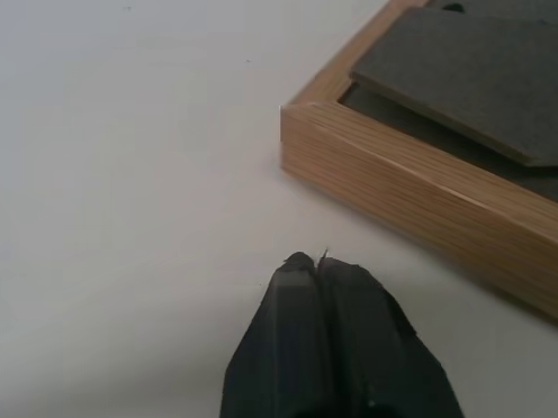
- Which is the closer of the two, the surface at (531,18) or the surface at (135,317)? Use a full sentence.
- The nearer to the camera, of the surface at (531,18) and the surface at (135,317), is the surface at (135,317).
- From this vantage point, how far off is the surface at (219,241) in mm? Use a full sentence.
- From the lens, the surface at (219,241) is about 101 mm away.
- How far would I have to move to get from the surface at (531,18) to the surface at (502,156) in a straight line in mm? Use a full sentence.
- Taking depth into account, the surface at (531,18) and the surface at (502,156) are 67 mm apart.
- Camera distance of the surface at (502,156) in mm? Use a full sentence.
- The image puts the surface at (502,156) at a depth of 93 mm.
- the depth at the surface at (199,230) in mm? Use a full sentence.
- Measured from the camera, the surface at (199,230) is 102 mm away.
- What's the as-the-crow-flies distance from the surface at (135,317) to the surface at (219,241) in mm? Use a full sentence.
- The Euclidean distance from the surface at (135,317) to the surface at (219,241) measures 24 mm.
